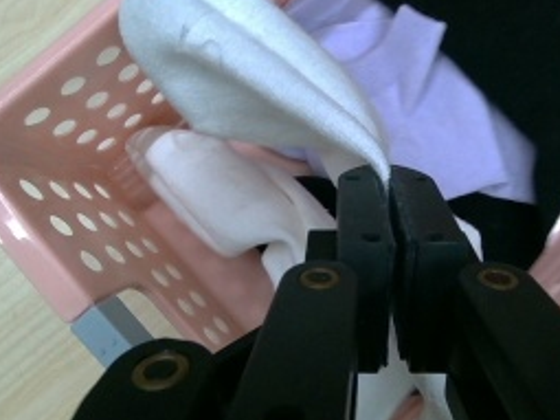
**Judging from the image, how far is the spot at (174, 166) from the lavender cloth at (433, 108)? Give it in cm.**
Straight line: 11.5 cm.

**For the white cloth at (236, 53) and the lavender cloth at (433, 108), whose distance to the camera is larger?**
The lavender cloth is the more distant one.

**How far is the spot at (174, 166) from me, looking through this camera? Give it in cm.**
19.3 cm.

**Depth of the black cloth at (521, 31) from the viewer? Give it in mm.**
204 mm from the camera.

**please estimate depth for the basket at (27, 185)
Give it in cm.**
Roughly 16.6 cm from the viewpoint.

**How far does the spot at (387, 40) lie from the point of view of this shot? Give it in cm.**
Maybe 20.8 cm.

